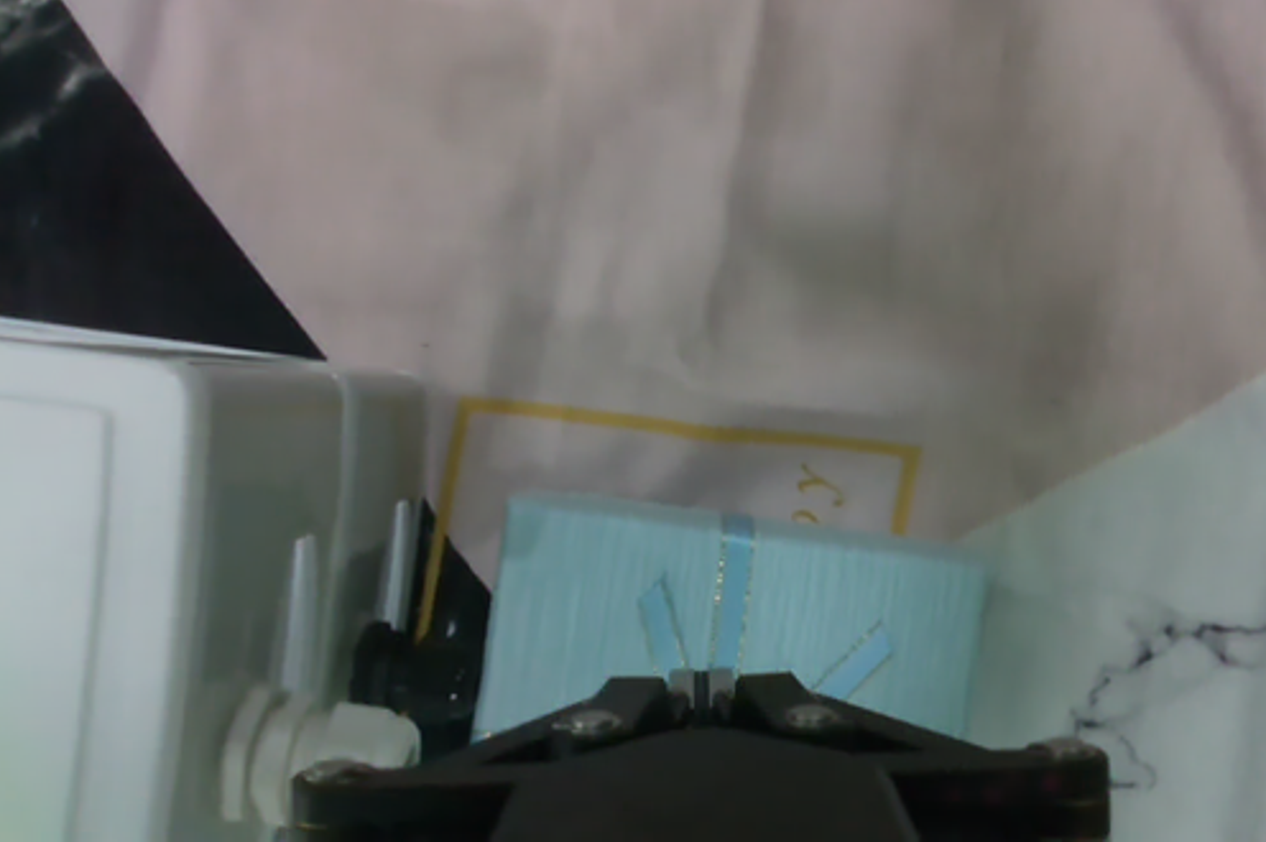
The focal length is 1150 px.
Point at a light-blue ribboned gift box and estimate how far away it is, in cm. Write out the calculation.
Position in the image: (649, 588)
Endpoints: (491, 616), (981, 616)
Size in the image = 981 - 491 = 490 px
Actual size ~ 15.0 cm
Distance = focal length * actual size / size in the image = 1150 * 15.0 / 490 = 35.2 cm
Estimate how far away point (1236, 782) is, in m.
0.42
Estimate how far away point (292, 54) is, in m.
0.42
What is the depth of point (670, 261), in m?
0.42
